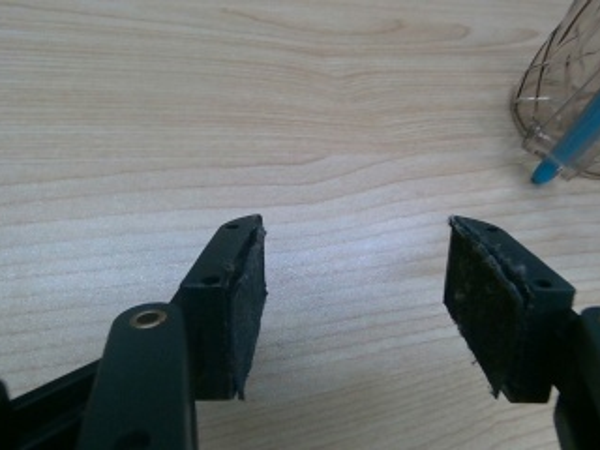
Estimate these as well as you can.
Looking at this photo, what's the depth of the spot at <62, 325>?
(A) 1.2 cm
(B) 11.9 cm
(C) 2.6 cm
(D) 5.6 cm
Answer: (B) 11.9 cm
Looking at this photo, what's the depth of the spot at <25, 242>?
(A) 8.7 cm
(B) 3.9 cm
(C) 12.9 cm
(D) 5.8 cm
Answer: (C) 12.9 cm
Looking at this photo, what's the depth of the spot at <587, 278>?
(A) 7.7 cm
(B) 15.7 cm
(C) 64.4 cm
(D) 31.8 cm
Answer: (B) 15.7 cm
